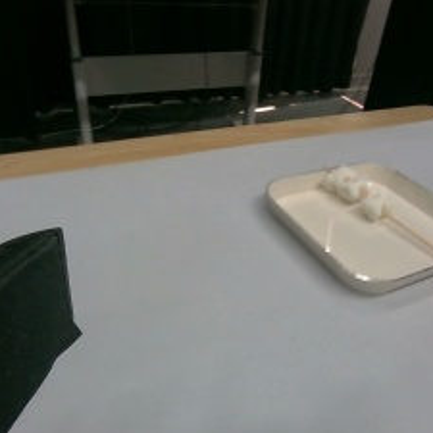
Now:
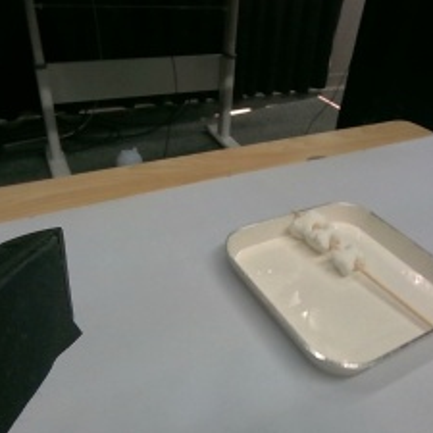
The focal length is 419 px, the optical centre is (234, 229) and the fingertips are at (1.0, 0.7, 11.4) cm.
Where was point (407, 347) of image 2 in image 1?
[428, 271]
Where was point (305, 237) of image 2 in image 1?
[336, 189]
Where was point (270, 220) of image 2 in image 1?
[305, 174]
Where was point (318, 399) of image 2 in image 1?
[348, 314]
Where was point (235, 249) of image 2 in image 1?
[275, 196]
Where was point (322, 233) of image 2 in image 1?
[352, 185]
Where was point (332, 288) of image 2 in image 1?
[361, 230]
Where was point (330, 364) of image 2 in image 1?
[361, 280]
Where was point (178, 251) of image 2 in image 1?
[220, 198]
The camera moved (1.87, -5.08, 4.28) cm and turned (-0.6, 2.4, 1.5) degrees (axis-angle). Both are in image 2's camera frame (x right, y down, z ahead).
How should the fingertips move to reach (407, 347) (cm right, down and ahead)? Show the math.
Match in image 1: (428, 271)
Lens distortion: small
Without the rotation = (428, 271) rotated by (0.6, -2.4, -1.5) degrees = (408, 261)
Parallax in y = 261 − 347 = -86 px
Pixels from centre = 261 − 229 = 32 px
Depth = (focal length × move down − pixels from centre × move ahead) / parallax = (419 × (-5.08) − 32 × 4.28) / (-86) = (-2128.52 − 136.96) / (-86) = -2265.48 / (-86) = 26.3 cm
Right of the camera = (x − centre x) × depth / focal length = (407 − 234) × 26.3 / 419 = 10.9 cm
Down from the camera = (y − centre y) × depth / focal length = (347 − 229) × 26.3 / 419 = 7.4 cm
Offset = (right, down, depth) − fingertips = (10.9, 7.4, 26.3) − (1.0, 0.7, 11.4) = (9.9, 6.7, 14.9) cm
Would the fingertips close on that exact spot? no
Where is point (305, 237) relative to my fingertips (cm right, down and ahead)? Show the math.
Match in image 1: (336, 189)
Lens distortion: small
Without the rotation = (336, 189) rotated by (0.6, -2.4, -1.5) degrees = (317, 183)
Parallax in y = 183 − 237 = -54 px
Pixels from centre = 183 − 229 = -46 px
Depth = (focal length × move down − pixels from centre × move ahead) / parallax = (419 × (-5.08) − (-46) × 4.28) / (-54) = (-2128.52 − (-196.88)) / (-54) = -1931.64 / (-54) = 35.8 cm
Right of the camera = (x − centre x) × depth / focal length = (305 − 234) × 35.8 / 419 = 6.1 cm
Down from the camera = (y − centre y) × depth / focal length = (237 − 229) × 35.8 / 419 = 0.7 cm
Offset = (right, down, depth) − fingertips = (6.1, 0.7, 35.8) − (1.0, 0.7, 11.4) = (5.1, 0.0, 24.4) cm
Would the fingertips close on that exact spot? no
